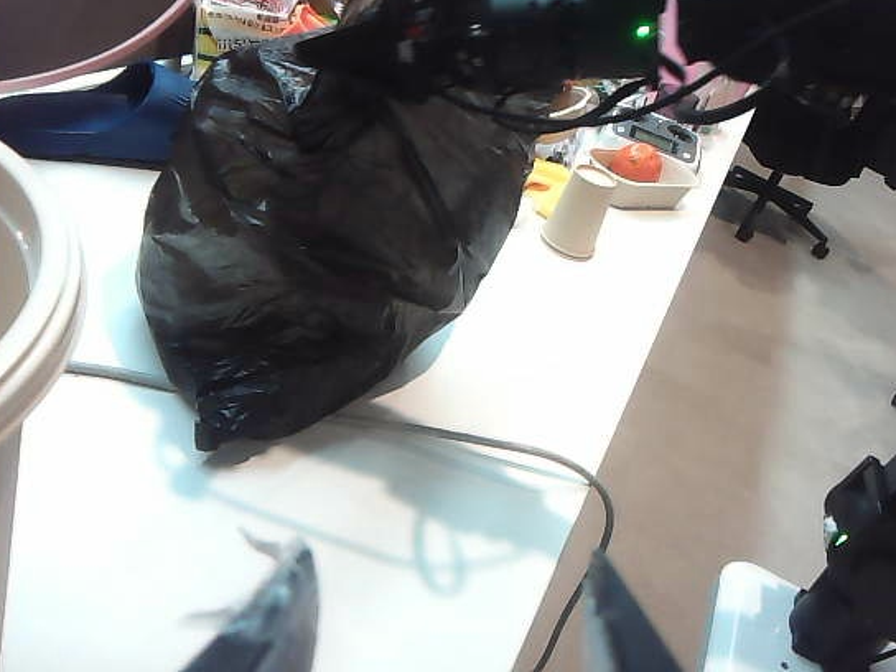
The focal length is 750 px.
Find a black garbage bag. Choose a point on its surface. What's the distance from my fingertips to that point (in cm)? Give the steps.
Where the fingertips would meet: pixel (448, 578), depth ≈ 9.5 cm
Black garbage bag: pixel (330, 218), depth ≈ 48.7 cm
Forward = object depth − fingertip depth = 48.7 − 9.5 = 39.2 cm
Right of the fingertips ≈ -11.5 cm
Down from the fingertips ≈ -7.7 cm
Total distance = √(forward² + right² + down²) = √(39.2² + (-11.5)² + (-7.7)²) = 41.6 cm
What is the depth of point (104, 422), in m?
0.506
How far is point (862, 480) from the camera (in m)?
0.516
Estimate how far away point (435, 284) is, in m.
0.527
